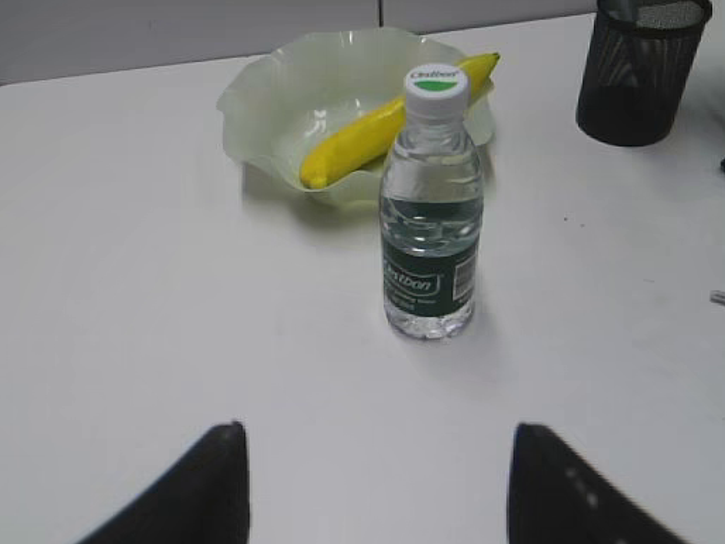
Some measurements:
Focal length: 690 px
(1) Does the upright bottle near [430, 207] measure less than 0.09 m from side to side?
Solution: yes
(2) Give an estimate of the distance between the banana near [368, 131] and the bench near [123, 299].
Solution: 0.221 m
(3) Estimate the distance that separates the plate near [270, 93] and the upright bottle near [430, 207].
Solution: 0.281 m
